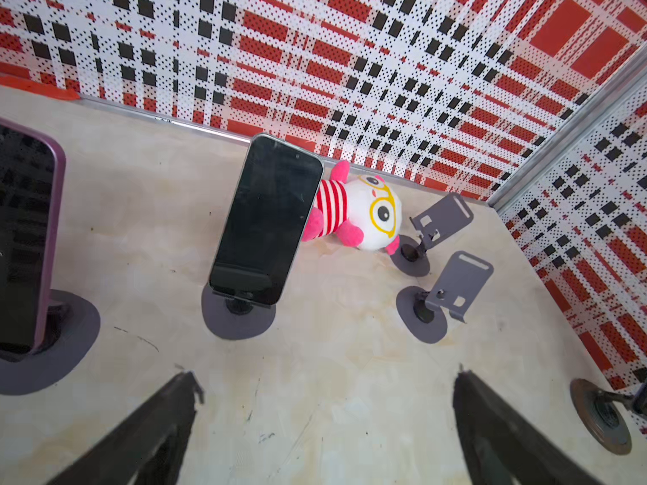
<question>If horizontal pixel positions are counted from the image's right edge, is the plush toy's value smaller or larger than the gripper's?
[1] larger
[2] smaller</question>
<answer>[2] smaller</answer>
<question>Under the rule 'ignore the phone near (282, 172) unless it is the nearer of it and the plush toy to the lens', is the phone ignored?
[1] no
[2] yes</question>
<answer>[1] no</answer>
